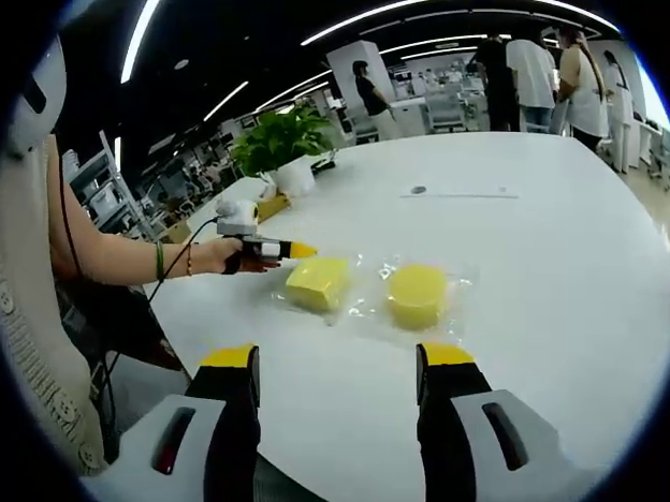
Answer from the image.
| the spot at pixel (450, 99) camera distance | 2.225 m |
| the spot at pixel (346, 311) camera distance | 0.327 m |
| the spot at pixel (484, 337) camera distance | 0.209 m |
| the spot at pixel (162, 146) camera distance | 3.954 m |
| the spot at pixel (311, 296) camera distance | 0.339 m |
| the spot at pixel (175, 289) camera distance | 0.619 m |
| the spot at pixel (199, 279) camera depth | 0.599 m |
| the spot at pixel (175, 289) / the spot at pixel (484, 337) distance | 0.822 m |
